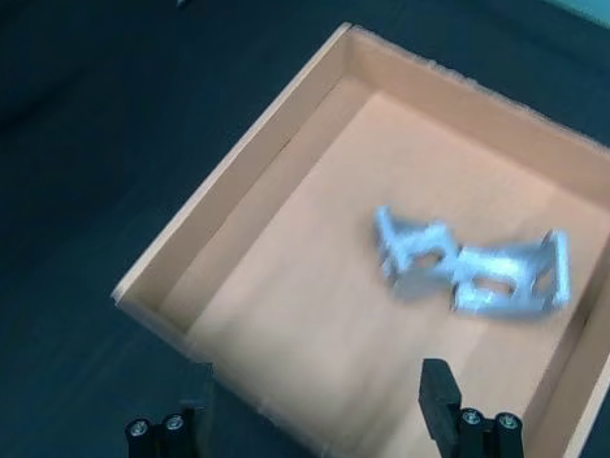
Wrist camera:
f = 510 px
In this picture, how far from the camera is point (234, 253)? Give it in cm. -> Around 28.2 centimetres
Point (358, 207) is less than 20 centimetres from camera, true? -> No
How far off is point (7, 266) from whoever took this picture? Give it in cm. -> Around 27.8 centimetres
What depth would a depth sensor at the camera report for point (143, 423)? Give it in cm. -> Around 13.6 centimetres
Can you tell if point (186, 282) is more than 41 centimetres away from the camera? -> No
Please report the distance between the lens and point (341, 125). Give it in cm. -> Around 31.7 centimetres
What's the depth of point (550, 154) in this frame? Give it in cm. -> Around 28.8 centimetres
